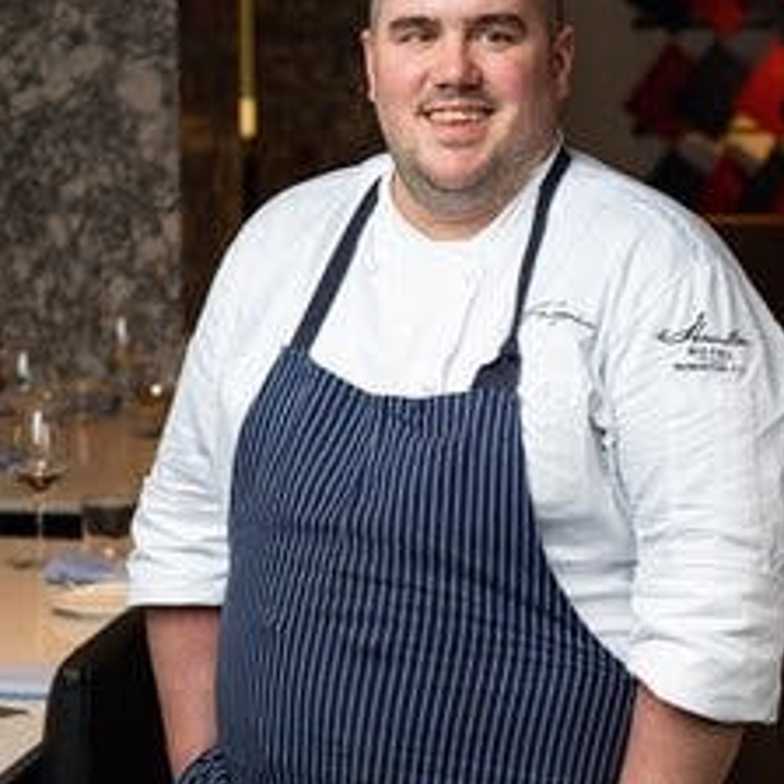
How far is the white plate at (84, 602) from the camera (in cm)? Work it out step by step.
Edge pixels: (50, 606), (128, 596)
Actual size ~ 11.5 cm
Size in the image = sqrt((128 - 50)**2 + (606 - 596)**2) = 79 px
Focal length ~ 2490 px
Distance from the camera = focal length * actual size / size in the image = 2490 * 11.5 / 79 = 362.5 cm
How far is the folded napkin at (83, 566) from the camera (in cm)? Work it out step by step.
Edge pixels: (43, 571), (124, 564)
Actual size ~ 12.6 cm
Size in the image = sqrt((124 - 43)**2 + (571 - 564)**2) = 81 px
Distance from the camera = focal length * actual size / size in the image = 2490 * 12.6 / 81 = 387.3 cm
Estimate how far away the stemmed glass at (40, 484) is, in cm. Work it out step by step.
Edge pixels: (47, 412), (18, 566)
Actual size ~ 26.3 cm
Size in the image = sqrt((47 - 18)**2 + (566 - 412)**2) = 157 px
Distance from the camera = focal length * actual size / size in the image = 2490 * 26.3 / 157 = 417.1 cm
